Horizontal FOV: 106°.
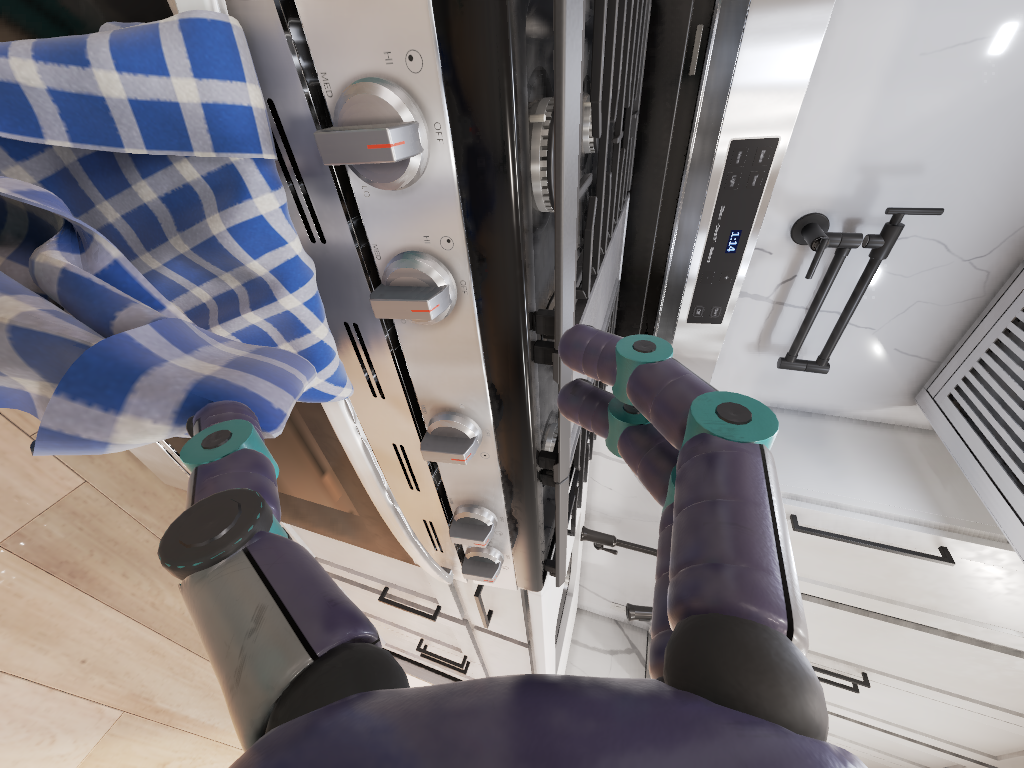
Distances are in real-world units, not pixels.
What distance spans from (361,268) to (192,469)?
244 millimetres

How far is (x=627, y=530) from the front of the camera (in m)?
1.604

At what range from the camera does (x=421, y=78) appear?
217 mm

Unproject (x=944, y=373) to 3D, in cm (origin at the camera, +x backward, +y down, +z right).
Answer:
(-82.6, -2.3, 92.9)

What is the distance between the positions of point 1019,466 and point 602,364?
1020 mm

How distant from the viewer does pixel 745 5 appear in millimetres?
542

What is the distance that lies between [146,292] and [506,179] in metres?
0.191

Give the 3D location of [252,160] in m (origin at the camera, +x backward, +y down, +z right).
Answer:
(-0.226, -0.132, -0.153)

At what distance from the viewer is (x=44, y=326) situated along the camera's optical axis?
0.111 metres

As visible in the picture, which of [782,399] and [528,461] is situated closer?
[528,461]

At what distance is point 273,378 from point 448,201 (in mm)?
175

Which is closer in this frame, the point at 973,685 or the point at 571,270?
the point at 571,270

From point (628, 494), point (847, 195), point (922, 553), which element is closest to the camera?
point (847, 195)

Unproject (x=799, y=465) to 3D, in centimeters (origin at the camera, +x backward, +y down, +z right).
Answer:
(-88.3, 18.7, 66.0)

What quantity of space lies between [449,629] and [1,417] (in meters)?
1.066

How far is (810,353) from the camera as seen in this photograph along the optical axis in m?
0.913

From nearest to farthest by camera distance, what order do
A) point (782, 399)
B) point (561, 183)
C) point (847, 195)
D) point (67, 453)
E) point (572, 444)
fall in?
point (67, 453) < point (561, 183) < point (572, 444) < point (847, 195) < point (782, 399)

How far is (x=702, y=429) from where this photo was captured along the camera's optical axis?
0.070m

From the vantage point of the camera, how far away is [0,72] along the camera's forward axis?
0.612 feet

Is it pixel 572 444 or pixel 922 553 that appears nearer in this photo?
pixel 572 444

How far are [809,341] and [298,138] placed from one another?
3.463 feet

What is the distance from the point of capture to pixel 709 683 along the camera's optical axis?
0.132 feet

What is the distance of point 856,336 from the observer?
0.858 m
